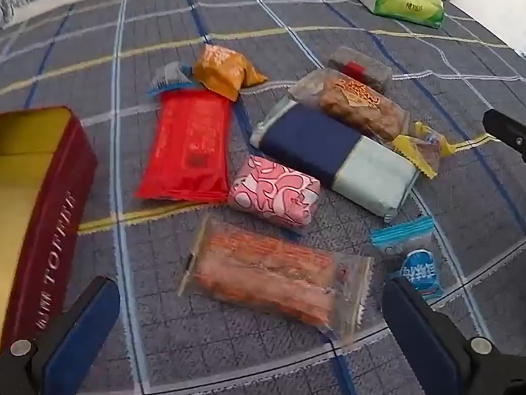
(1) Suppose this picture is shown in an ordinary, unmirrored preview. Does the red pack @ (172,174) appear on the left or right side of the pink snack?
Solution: Left.
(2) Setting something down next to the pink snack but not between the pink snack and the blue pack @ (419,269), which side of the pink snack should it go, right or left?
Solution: Left.
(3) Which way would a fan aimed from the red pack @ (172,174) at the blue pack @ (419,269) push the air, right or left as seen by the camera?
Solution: Right.
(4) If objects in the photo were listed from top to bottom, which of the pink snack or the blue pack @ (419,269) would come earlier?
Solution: The pink snack.
